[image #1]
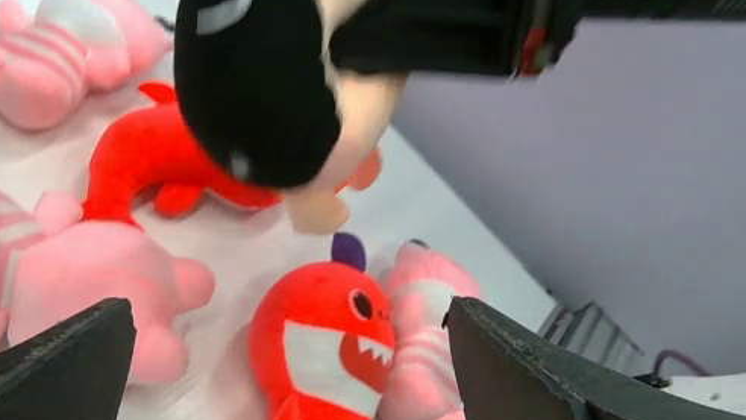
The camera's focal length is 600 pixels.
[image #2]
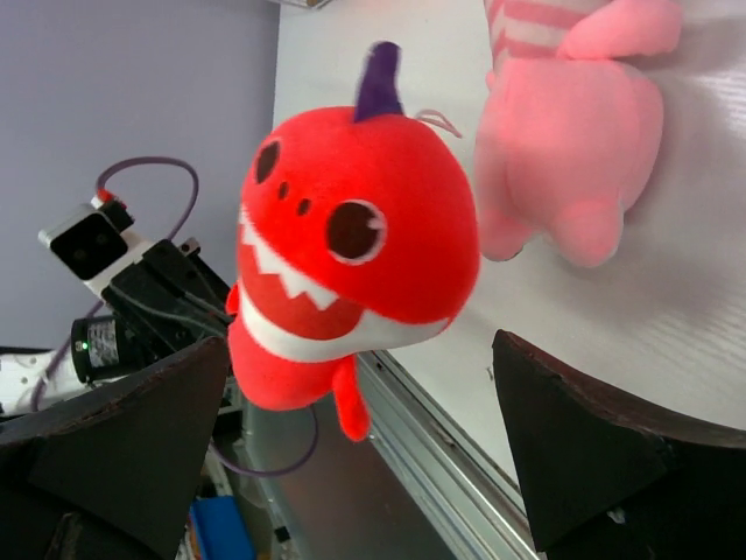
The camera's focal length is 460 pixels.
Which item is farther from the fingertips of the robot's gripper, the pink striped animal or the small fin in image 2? the pink striped animal
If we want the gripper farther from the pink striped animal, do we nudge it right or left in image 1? left
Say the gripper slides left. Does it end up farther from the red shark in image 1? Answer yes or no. yes
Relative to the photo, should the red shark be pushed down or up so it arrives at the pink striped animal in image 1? down
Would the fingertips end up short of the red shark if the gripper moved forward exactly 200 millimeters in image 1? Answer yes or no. no
